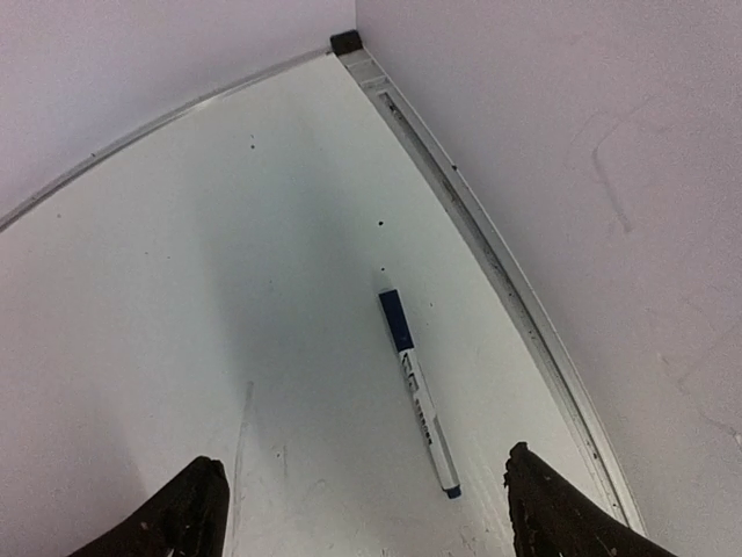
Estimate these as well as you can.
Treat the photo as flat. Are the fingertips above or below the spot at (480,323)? below
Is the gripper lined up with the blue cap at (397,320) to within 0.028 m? no
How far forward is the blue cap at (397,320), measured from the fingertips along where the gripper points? ~6.2 in
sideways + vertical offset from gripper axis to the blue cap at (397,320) right: 0.8 in, then down: 2.1 in
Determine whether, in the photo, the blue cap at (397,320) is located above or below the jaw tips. above
